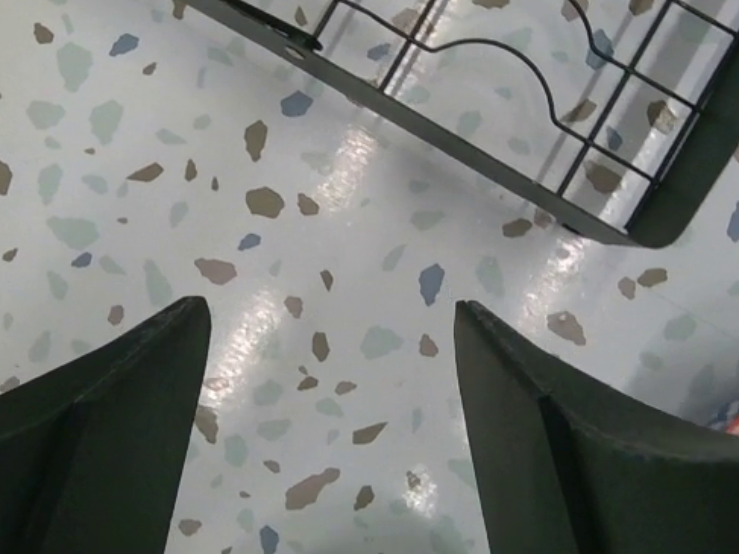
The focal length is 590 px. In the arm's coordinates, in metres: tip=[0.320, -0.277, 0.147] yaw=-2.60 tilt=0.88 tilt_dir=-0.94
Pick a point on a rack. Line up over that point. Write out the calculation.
Rack: at (577, 17)
Going straight down, the gripper lands at: (371, 273)
Offset right in the image: about 0.097 m
Offset up in the image: about 0.122 m
Image right, in the arm's axes = (cos(yaw), sin(yaw)) = (cos(-2.60), sin(-2.60)) = (-0.857, -0.516)
Image up, in the arm's axes = (-sin(yaw), cos(yaw)) = (0.516, -0.857)
Move = offset right * image right + offset up * image up = 0.097 * (-0.857, -0.516) + 0.122 * (0.516, -0.857) = (-0.020, -0.155) m
Goal = tip + move = (0.320, -0.277) + (-0.020, -0.155) = (0.300, -0.432) m
Distance to move = sqrt((-0.020)^2 + (-0.155)^2) = 0.156 m
Already lined up (within 0.02 m)? 0.156 >= 0.02, so no
